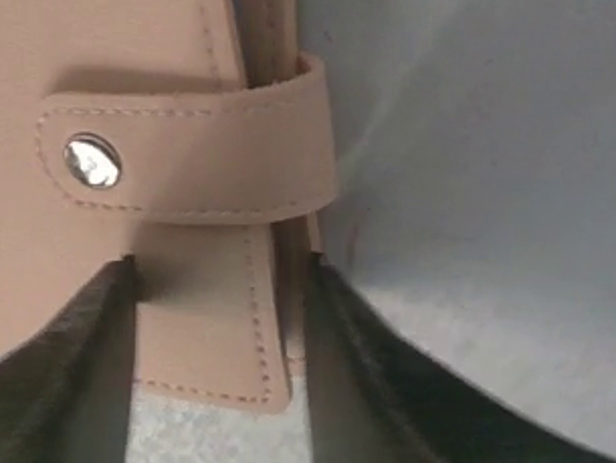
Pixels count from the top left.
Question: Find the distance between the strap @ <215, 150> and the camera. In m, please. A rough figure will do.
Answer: 0.13m

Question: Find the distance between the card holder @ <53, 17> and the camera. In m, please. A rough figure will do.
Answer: 0.13m

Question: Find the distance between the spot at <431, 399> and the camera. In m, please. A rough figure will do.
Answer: 0.09m

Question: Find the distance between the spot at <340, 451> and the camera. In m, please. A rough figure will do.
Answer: 0.11m

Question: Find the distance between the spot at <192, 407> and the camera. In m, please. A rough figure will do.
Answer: 0.18m

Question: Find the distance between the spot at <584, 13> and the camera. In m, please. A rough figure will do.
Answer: 0.12m

